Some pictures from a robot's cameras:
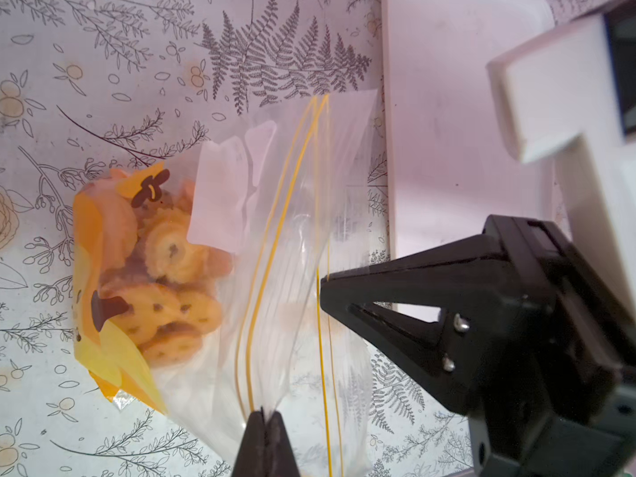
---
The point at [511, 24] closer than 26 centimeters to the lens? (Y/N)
N.
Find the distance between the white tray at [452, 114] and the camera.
Around 35.4 centimeters.
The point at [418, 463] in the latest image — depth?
Around 34.2 centimeters.
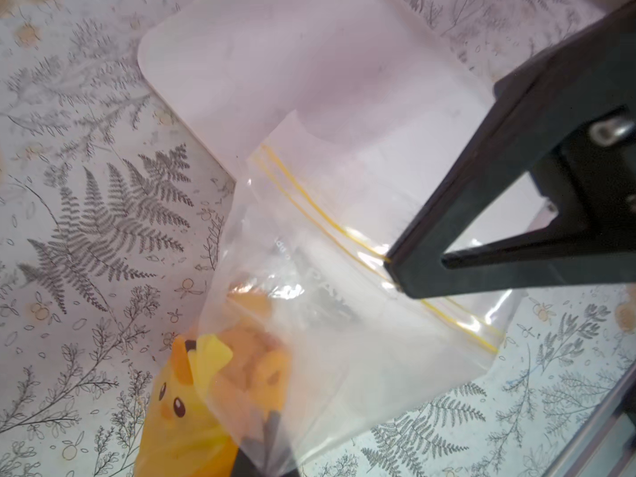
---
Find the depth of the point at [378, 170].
Around 30.3 centimeters.
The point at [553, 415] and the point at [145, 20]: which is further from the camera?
The point at [553, 415].
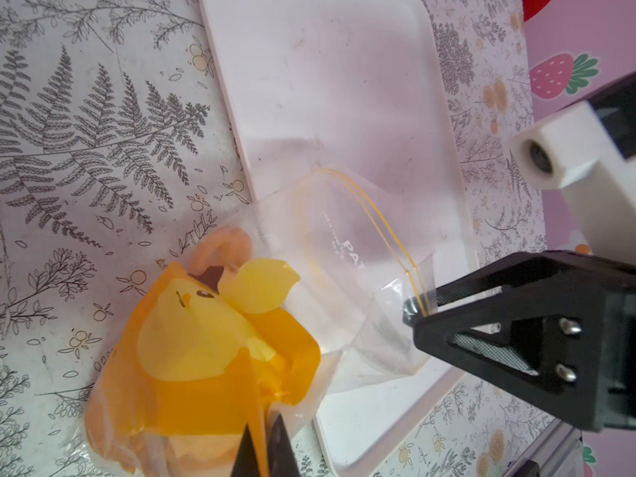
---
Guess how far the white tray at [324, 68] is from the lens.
Around 26.4 centimeters.
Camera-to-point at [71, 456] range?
Around 13.0 centimeters.
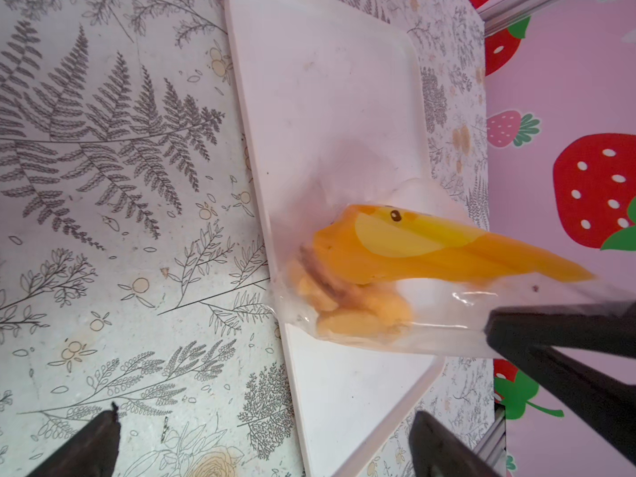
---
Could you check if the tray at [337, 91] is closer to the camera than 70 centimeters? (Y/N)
Y.
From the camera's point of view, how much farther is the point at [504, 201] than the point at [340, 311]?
Around 49.5 centimeters.
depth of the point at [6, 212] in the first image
Around 15.2 centimeters.
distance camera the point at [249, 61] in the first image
Around 23.4 centimeters.
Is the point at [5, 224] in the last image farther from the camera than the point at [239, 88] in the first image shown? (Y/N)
N.
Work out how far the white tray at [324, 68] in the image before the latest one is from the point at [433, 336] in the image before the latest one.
Around 21.5 centimeters.
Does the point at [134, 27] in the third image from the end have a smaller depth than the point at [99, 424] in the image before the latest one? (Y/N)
N.
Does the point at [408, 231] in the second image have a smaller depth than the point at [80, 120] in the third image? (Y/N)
Y.
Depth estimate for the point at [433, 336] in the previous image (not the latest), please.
Around 17.3 centimeters.
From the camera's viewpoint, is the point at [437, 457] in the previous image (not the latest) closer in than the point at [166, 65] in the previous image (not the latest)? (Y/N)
N.
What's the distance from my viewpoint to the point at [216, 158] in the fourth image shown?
Around 18.7 centimeters.
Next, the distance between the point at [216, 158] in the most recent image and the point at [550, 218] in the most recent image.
Around 66.2 centimeters.
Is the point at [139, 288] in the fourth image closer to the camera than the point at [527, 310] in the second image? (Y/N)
Y.
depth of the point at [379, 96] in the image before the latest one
Around 30.9 centimeters.
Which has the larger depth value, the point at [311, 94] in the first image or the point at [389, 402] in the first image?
The point at [389, 402] in the first image.
